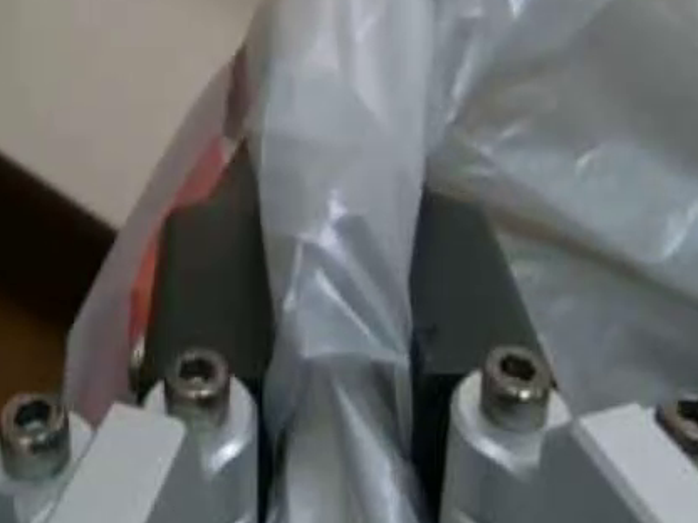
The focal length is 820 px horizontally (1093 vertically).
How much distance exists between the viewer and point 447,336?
10.4 cm

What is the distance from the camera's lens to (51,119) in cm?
33.7

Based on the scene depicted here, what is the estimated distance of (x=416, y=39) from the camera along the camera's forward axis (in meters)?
0.113

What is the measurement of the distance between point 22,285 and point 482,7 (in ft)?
1.866

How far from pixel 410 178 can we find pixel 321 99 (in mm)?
14

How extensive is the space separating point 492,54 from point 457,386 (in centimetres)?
4.5

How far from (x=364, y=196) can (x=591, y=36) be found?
0.046 metres

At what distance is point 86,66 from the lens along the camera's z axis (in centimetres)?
32.8

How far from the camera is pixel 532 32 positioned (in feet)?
0.420

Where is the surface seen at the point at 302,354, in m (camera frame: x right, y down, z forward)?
(-0.006, 0.008, 0.100)

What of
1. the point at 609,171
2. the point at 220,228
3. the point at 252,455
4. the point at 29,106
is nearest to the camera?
the point at 252,455

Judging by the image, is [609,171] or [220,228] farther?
[609,171]

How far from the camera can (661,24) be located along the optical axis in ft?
0.427

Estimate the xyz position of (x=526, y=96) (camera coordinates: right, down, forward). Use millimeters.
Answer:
(28, -20, 134)

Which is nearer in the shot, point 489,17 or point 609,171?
point 489,17

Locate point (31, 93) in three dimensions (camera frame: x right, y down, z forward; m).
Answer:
(-0.135, -0.054, 0.332)

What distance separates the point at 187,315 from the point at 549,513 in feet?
0.152

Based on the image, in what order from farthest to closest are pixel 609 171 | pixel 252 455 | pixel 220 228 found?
pixel 609 171, pixel 220 228, pixel 252 455

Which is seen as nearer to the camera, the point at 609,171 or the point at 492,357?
the point at 492,357

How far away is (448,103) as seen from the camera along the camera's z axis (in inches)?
5.03

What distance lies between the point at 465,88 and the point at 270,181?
0.036m

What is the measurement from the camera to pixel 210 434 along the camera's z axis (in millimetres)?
92

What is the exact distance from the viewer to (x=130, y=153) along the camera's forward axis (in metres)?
0.345
